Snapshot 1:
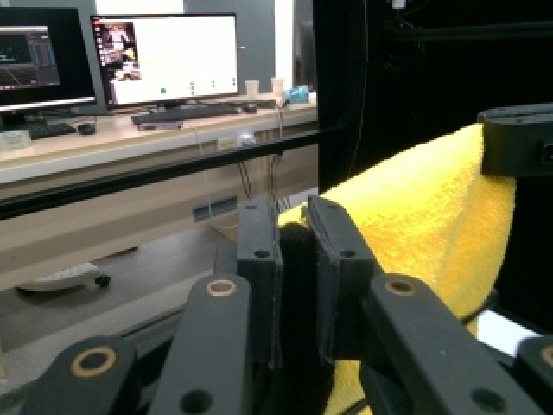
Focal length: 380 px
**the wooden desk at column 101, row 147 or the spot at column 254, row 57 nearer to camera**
the wooden desk at column 101, row 147

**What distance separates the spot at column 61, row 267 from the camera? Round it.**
about 1.2 metres

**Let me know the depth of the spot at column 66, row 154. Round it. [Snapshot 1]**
about 1.1 metres

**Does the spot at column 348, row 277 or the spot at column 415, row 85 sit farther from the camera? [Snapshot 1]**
the spot at column 415, row 85

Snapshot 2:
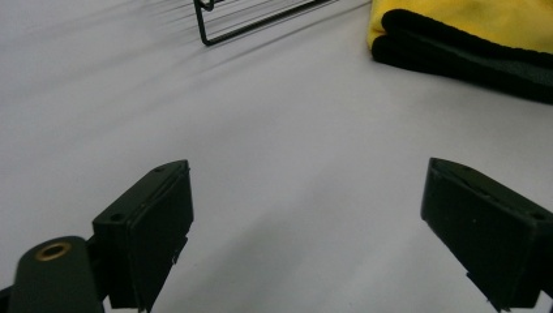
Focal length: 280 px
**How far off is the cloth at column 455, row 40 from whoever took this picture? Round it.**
about 0.2 metres

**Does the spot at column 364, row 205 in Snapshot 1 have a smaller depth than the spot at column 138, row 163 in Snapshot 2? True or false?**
true

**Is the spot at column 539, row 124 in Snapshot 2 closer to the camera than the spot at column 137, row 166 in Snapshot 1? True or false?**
true

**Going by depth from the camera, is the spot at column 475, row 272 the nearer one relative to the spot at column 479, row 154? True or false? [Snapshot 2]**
true

